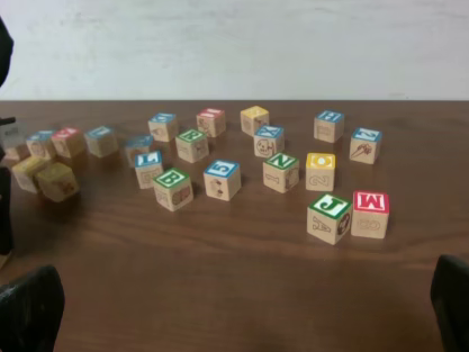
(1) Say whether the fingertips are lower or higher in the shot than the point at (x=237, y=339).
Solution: higher
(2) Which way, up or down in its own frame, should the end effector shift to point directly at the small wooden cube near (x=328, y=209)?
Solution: down
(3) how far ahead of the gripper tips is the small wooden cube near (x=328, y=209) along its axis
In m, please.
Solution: 0.206
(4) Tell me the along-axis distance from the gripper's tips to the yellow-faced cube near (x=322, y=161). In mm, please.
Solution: 285
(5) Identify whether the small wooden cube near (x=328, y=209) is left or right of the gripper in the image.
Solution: right
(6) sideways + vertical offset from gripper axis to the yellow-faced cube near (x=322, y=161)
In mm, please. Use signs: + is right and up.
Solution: (87, -91)
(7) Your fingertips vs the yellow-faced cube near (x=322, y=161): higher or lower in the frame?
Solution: lower
